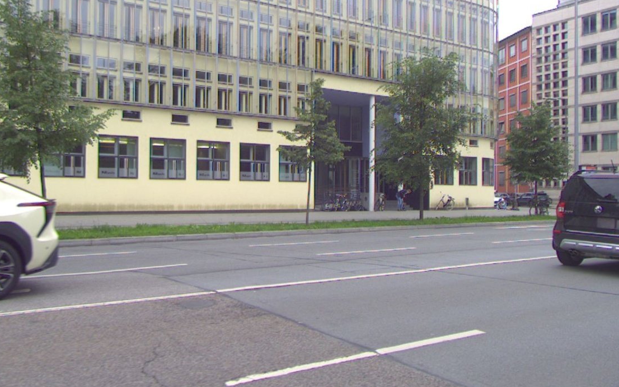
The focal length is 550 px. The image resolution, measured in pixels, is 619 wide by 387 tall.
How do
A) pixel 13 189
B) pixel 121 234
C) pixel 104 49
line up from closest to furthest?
1. pixel 13 189
2. pixel 121 234
3. pixel 104 49

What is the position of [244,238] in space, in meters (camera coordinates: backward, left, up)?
(-15.15, 1.83, -1.19)

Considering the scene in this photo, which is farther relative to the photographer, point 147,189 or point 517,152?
point 517,152

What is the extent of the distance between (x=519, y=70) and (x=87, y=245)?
70322 mm

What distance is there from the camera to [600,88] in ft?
202

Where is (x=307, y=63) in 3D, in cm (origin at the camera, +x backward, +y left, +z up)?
(-3140, 18, 713)

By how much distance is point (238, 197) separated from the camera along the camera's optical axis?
2878 cm

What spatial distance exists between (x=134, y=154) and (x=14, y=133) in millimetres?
11040

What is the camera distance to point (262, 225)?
18.2 metres

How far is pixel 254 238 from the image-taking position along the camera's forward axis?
49.7 feet

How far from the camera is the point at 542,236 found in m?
9.50

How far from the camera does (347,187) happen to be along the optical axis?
39.2 metres

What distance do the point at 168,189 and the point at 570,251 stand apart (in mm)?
20249

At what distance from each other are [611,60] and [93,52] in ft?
181

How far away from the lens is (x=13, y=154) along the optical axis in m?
14.0

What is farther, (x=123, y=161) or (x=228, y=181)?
(x=228, y=181)

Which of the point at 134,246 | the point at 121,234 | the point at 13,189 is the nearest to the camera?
the point at 13,189

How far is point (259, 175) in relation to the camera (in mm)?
29354

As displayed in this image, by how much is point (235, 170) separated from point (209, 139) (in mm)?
2116

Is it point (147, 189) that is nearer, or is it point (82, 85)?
point (147, 189)

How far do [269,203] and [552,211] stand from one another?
70.7ft

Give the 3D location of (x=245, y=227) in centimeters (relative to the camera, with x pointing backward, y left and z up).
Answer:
(-1778, 211, -104)

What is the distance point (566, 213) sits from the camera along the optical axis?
9.33m
